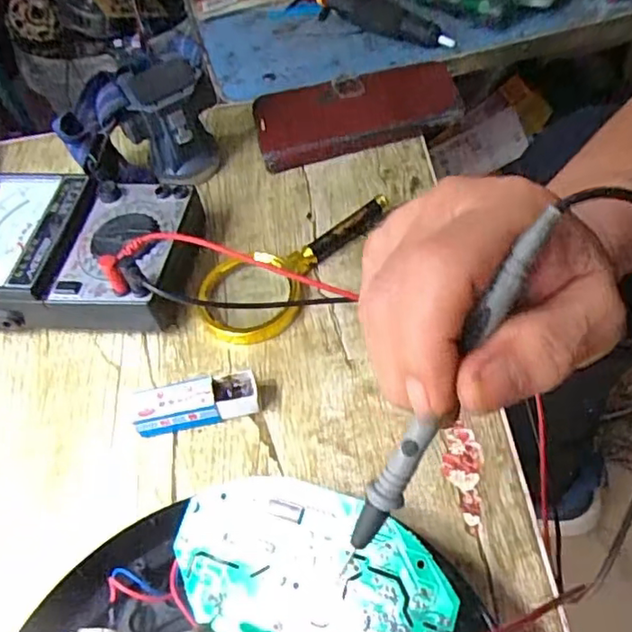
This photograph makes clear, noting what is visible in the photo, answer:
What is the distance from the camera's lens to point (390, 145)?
497 mm

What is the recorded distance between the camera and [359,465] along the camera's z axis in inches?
13.29

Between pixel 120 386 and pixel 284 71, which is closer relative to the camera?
pixel 120 386

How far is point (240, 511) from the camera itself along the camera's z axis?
0.289 meters

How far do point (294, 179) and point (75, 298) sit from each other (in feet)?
0.625

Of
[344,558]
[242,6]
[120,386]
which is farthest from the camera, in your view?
[242,6]

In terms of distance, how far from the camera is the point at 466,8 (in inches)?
24.35

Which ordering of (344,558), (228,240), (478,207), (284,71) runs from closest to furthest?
1. (478,207)
2. (344,558)
3. (228,240)
4. (284,71)

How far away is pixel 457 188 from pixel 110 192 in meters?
0.304

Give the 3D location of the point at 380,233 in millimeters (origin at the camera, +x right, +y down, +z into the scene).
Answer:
(25, -32, 242)

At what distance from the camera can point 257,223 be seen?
46.0 centimetres

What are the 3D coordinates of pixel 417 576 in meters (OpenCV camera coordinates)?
(0.042, 0.109, 0.252)

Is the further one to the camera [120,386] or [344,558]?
[120,386]

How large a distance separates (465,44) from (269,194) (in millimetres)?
262

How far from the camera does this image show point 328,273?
1.403 feet

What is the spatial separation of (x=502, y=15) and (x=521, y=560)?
1.690 feet

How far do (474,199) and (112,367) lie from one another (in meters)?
0.281

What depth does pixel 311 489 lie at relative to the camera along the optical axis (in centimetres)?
28.3

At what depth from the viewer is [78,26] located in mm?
832

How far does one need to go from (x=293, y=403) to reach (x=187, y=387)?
6.3 cm

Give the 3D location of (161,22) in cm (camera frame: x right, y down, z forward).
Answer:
(-20.9, -39.5, 86.2)

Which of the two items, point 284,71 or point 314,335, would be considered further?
point 284,71

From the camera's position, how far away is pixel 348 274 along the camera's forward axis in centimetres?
42.7
